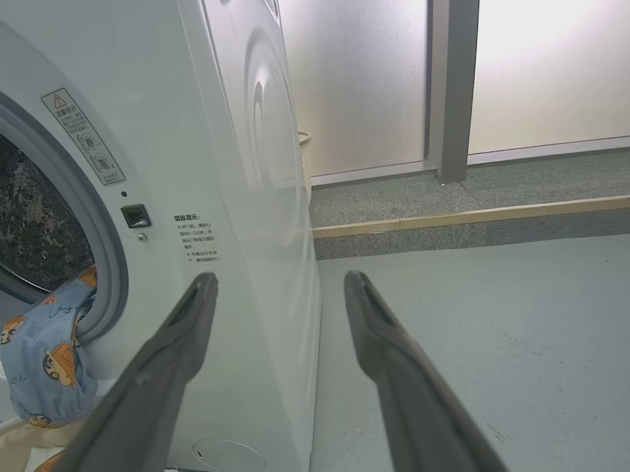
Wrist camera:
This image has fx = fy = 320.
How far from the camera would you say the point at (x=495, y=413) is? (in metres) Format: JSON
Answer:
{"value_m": 0.586}
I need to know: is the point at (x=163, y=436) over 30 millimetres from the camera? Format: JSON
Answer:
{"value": true}
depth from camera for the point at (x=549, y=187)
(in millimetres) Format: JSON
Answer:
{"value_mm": 1048}
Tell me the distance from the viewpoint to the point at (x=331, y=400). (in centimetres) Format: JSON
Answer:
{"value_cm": 63.2}
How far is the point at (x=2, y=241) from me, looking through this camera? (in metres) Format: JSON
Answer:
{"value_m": 0.459}
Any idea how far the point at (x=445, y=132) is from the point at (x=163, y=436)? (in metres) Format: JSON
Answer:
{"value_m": 1.180}
